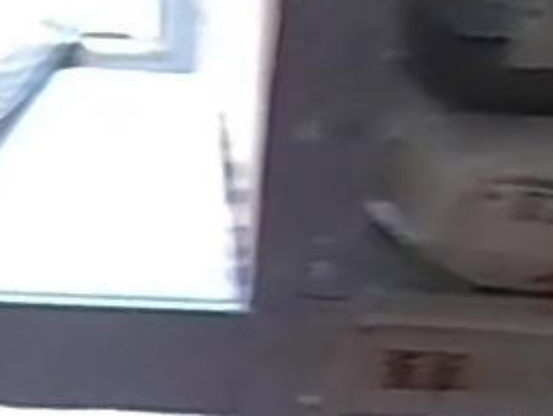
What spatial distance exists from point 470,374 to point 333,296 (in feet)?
0.23

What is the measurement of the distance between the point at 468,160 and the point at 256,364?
12.8 cm

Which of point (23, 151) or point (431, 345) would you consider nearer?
point (431, 345)

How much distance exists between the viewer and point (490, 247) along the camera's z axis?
0.55m

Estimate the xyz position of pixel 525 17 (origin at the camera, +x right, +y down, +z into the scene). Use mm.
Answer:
(109, -83, 554)

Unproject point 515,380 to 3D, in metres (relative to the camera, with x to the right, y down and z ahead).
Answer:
(0.106, 0.077, 0.553)

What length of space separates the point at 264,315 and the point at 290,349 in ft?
0.07

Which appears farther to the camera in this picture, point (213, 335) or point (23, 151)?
point (23, 151)

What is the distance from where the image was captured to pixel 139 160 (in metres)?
0.98

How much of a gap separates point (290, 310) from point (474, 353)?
0.282 feet

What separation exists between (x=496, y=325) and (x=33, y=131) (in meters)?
0.56

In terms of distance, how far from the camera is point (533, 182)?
0.55 m

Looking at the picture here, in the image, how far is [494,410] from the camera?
1.830 ft

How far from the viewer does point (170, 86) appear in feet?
3.15

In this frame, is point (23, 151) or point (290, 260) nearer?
point (290, 260)

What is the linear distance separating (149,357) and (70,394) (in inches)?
1.50

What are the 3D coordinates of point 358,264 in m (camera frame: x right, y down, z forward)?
(0.036, 0.025, 0.553)

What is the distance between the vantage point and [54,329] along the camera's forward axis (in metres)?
0.53

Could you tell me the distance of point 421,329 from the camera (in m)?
0.54

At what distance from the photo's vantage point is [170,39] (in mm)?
1003

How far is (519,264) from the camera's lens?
557 millimetres
